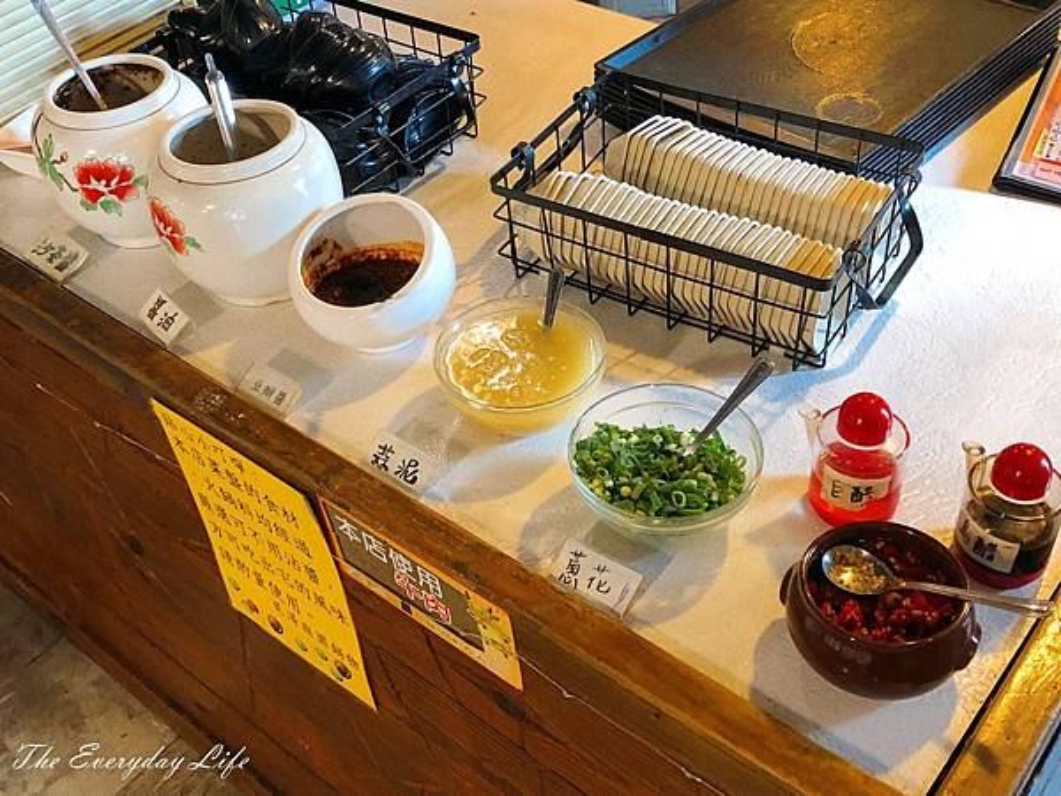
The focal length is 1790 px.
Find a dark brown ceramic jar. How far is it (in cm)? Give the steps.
Location: (876, 655)
Edge pixels: (786, 574), (964, 667)
Apparent span = √((964 − 786)² + (667 − 574)²) = 201 px
Physical span ≈ 12.9 cm
Distance = focal length × physical span / apparent span = 1790 × 12.9 / 201 = 114.9 cm
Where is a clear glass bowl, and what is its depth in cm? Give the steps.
Location: (683, 420)
Edge pixels: (570, 437), (761, 460)
Apparent span = √((761 − 570)² + (460 − 437)²) = 192 px
Physical span ≈ 14.8 cm
Distance = focal length × physical span / apparent span = 1790 × 14.8 / 192 = 138.0 cm
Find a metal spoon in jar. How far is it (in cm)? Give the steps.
Location: (883, 581)
Edge pixels: (823, 563), (1051, 612)
Apparent span = √((1051 − 823)² + (612 − 563)²) = 233 px
Physical span ≈ 15.4 cm
Distance = focal length × physical span / apparent span = 1790 × 15.4 / 233 = 118.3 cm
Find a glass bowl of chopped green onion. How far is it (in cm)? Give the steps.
Location: (656, 462)
Edge pixels: (568, 451), (761, 469)
Apparent span = √((761 − 568)² + (469 − 451)²) = 194 px
Physical span ≈ 14.0 cm
Distance = focal length × physical span / apparent span = 1790 × 14.0 / 194 = 129.2 cm
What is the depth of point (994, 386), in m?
1.378
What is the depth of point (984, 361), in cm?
140.1
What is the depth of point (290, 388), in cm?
144.9
